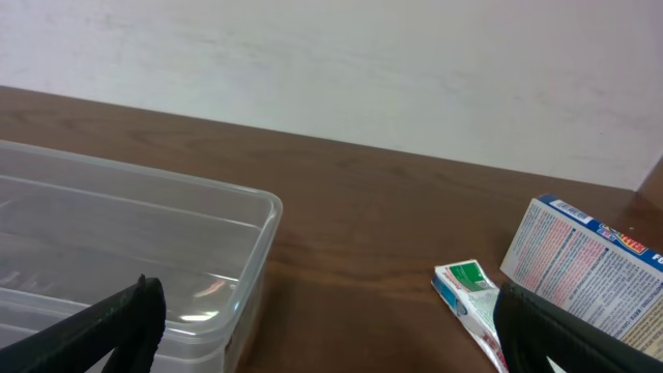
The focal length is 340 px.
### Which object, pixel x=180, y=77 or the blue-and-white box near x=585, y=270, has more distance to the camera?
Pixel x=180, y=77

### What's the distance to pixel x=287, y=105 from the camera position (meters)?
Around 0.577 m

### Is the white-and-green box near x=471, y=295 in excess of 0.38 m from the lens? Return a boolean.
False

